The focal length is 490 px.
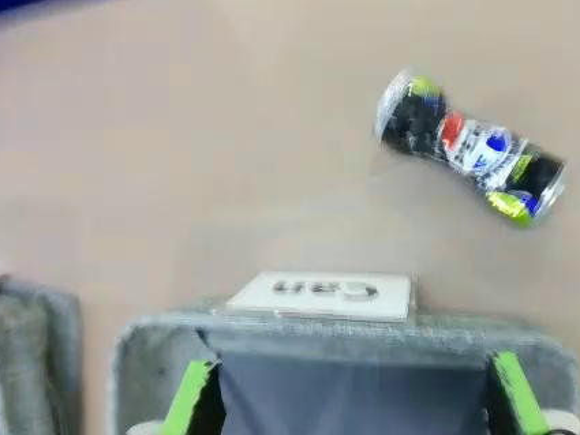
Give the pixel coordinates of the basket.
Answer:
(344, 333)

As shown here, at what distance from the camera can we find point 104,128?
0.43 m

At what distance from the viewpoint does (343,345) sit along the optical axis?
1.095ft

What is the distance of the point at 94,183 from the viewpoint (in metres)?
0.42

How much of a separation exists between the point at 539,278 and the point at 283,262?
0.19m

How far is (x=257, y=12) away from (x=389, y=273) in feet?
0.82

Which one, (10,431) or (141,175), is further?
(141,175)

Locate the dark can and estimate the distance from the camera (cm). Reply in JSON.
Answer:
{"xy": [472, 149], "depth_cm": 29.9}

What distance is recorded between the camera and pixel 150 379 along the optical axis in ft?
1.13

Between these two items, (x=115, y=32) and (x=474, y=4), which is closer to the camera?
(x=474, y=4)

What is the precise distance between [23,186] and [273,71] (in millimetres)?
273

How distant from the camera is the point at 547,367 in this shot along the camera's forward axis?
261 millimetres

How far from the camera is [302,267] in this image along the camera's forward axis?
1.189ft

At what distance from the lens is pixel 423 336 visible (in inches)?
9.96

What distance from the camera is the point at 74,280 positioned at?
412 mm

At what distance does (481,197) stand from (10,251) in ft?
1.42

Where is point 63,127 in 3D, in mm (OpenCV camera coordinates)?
(-222, -87, 441)

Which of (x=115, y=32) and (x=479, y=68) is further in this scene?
(x=115, y=32)

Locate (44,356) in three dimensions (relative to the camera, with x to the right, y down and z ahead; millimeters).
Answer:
(-203, 111, 358)
